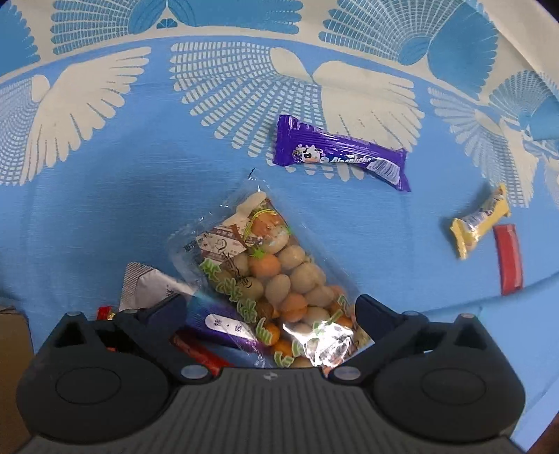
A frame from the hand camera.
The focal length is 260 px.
Is a yellow bar in the frame?
Answer: yes
the camera and pixel 430,281 less than 80 mm apart?
Answer: no
Could you estimate how far the purple bar @ 339,156 is from the camera in mm?
Answer: approximately 177 mm
Point to a blue patterned cloth.
Answer: 104,210
